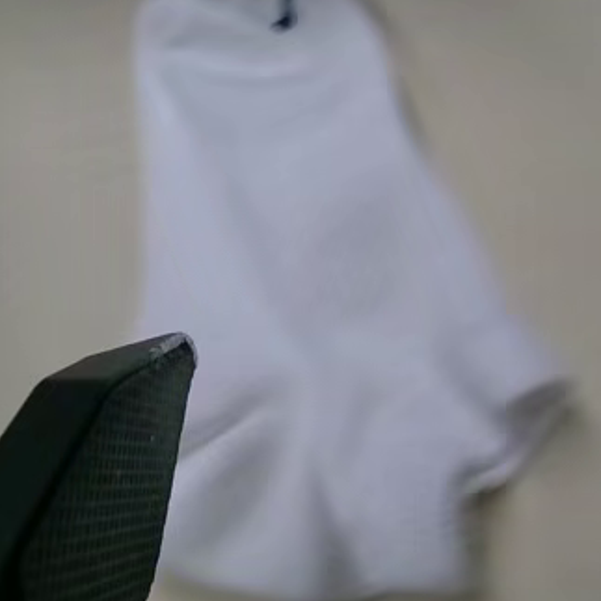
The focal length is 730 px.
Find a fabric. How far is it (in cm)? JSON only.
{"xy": [373, 391], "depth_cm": 14.9}
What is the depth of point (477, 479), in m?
0.14
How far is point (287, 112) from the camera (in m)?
0.21
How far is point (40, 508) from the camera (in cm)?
6.0
